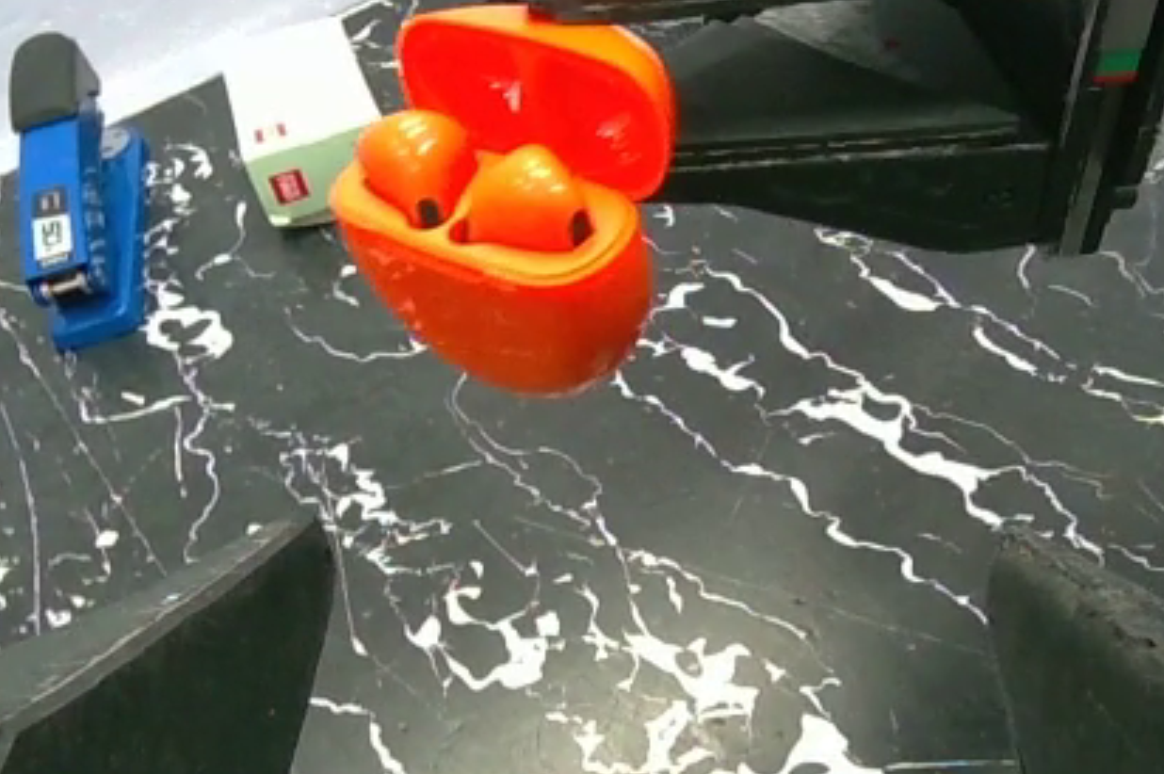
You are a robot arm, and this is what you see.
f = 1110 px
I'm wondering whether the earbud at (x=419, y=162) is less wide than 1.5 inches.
yes

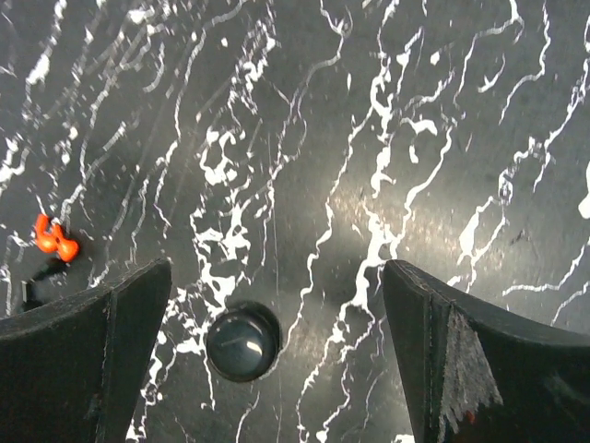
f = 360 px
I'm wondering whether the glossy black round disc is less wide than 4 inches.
yes

